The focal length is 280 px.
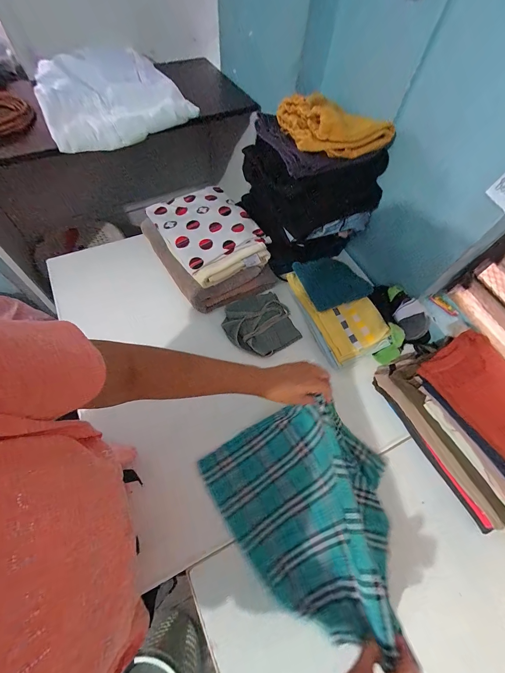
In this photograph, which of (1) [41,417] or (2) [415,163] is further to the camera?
(2) [415,163]

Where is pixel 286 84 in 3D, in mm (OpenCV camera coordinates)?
(132, -989, 1111)

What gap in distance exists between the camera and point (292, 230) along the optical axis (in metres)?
0.669

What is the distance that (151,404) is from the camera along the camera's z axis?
559 mm

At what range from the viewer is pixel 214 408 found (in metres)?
0.591

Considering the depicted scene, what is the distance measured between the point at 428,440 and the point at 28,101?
1.174 m

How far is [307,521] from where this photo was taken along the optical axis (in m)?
0.502

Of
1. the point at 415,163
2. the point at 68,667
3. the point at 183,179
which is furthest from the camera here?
the point at 183,179

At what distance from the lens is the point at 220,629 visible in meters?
0.447

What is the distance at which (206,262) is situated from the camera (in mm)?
648

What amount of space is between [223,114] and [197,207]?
0.267 meters

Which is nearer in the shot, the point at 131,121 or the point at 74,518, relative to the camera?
the point at 74,518

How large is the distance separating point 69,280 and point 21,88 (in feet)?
1.429

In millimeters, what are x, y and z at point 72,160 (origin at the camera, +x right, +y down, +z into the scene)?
(-406, -397, 638)

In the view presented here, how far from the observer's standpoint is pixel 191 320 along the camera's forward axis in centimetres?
70.2

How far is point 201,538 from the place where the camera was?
498 mm

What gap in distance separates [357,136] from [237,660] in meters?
0.909

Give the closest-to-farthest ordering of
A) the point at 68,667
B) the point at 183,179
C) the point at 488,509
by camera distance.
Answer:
1. the point at 68,667
2. the point at 488,509
3. the point at 183,179

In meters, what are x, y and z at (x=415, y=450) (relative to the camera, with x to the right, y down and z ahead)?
(0.349, 0.243, 0.606)

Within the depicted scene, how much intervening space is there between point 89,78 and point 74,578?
854 millimetres

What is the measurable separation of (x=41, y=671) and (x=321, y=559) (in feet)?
1.324

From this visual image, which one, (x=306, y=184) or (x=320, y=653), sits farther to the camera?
(x=306, y=184)

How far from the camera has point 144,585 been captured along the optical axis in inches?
17.73
